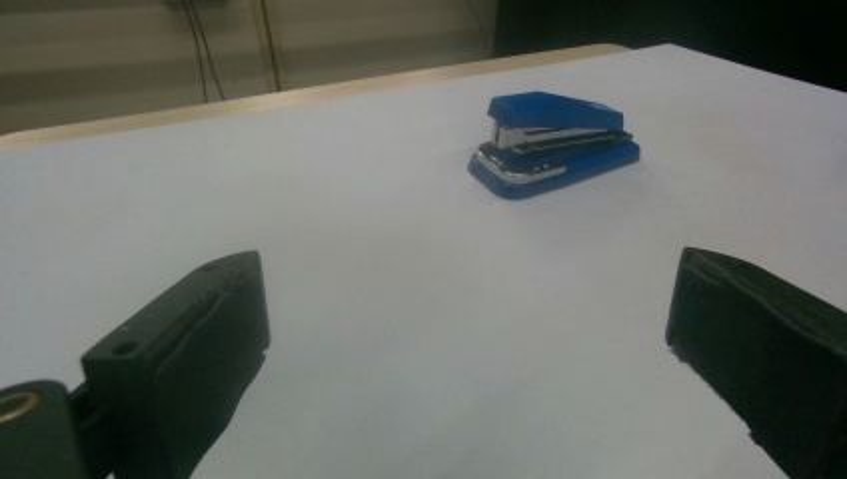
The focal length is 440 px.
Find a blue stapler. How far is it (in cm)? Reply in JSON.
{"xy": [560, 142], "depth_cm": 30.4}
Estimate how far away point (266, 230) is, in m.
0.260
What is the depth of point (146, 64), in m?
1.212
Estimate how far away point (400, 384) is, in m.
0.181
